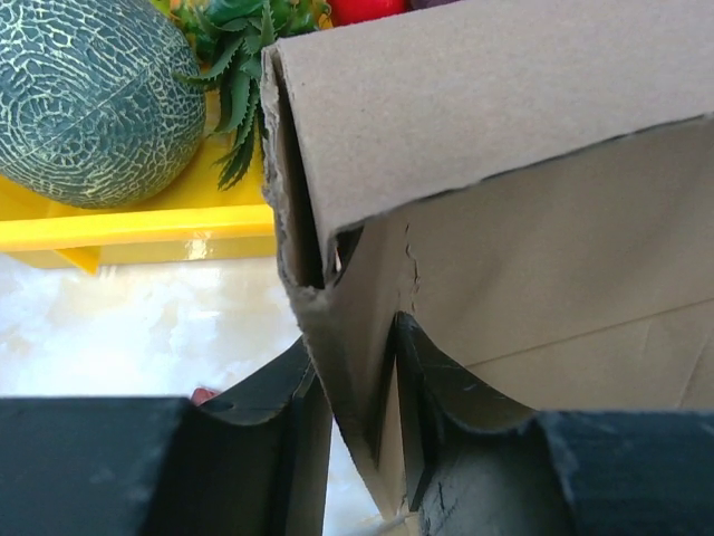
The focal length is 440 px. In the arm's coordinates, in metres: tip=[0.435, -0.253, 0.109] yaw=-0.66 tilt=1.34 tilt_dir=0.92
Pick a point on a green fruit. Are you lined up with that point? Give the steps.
Green fruit: pixel (100, 125)
Where the gripper would land if lowered straight down: (365, 324)
Gap right in the picture ≈ -0.123 m
Gap up in the picture ≈ 0.096 m
Picture right, in the arm's axes = (cos(yaw), sin(yaw)) = (cos(-0.66), sin(-0.66)) = (0.790, -0.613)
Picture up, in the arm's axes = (-sin(yaw), cos(yaw)) = (0.613, 0.790)
Move = gap right * picture right + gap up * picture up = -0.123 * (0.790, -0.613) + 0.096 * (0.613, 0.790) = (-0.038, 0.151) m
Goal = tip + move = (0.435, -0.253) + (-0.038, 0.151) = (0.397, -0.102) m
Distance to move = sqrt((-0.038)^2 + 0.151^2) = 0.156 m
Lined up (within 0.02 m)? 0.156 >= 0.02, so no
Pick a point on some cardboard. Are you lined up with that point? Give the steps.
Cardboard: pixel (559, 274)
Where the gripper would land if lowered straight down: (365, 324)
Gap right in the picture ≈ 0.085 m
Gap up in the picture ≈ 0.036 m
Picture right, in the arm's axes = (cos(yaw), sin(yaw)) = (cos(-0.66), sin(-0.66)) = (0.790, -0.613)
Picture up, in the arm's axes = (-sin(yaw), cos(yaw)) = (0.613, 0.790)
Move = gap right * picture right + gap up * picture up = 0.085 * (0.790, -0.613) + 0.036 * (0.613, 0.790) = (0.089, -0.024) m
Goal = tip + move = (0.435, -0.253) + (0.089, -0.024) = (0.524, -0.277) m
Distance to move = sqrt(0.089^2 + (-0.024)^2) = 0.092 m
Lined up (within 0.02 m)? 0.092 >= 0.02, so no
